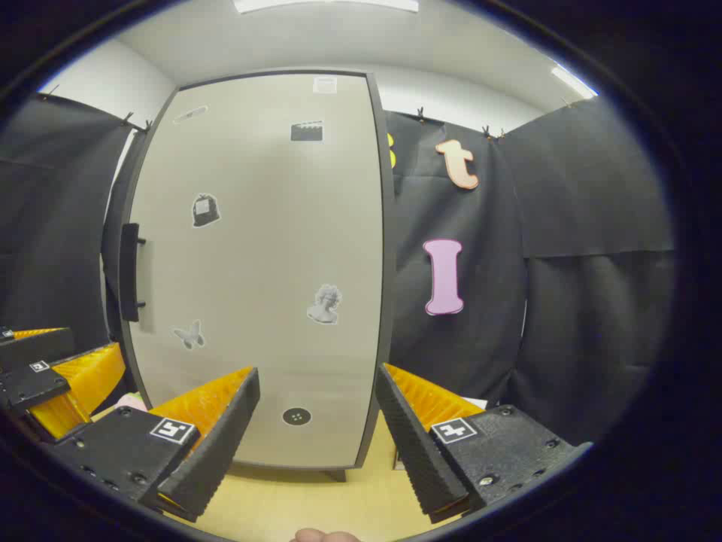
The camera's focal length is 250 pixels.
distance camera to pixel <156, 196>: 23.3 cm.
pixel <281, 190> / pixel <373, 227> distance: 12.3 cm.
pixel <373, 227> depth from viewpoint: 28.6 cm.
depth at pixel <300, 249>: 27.1 cm.
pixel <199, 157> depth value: 24.5 cm.
